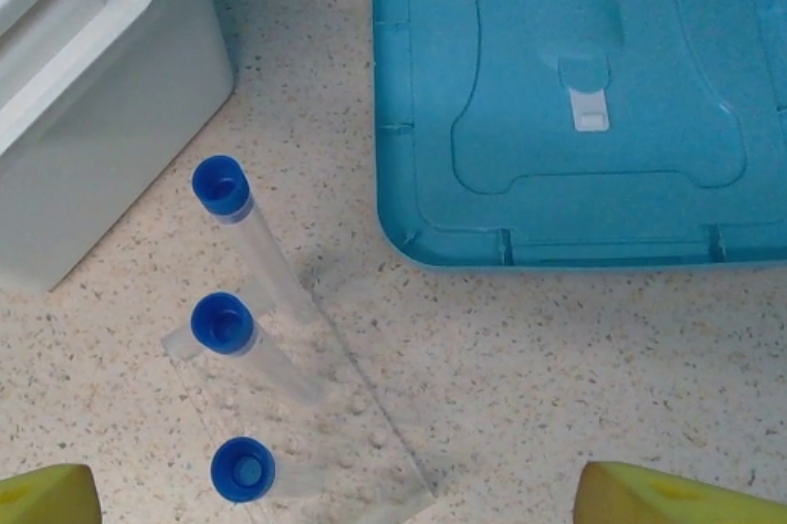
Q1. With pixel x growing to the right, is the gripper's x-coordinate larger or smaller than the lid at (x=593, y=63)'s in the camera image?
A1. Smaller.

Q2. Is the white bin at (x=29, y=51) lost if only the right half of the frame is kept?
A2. Yes.

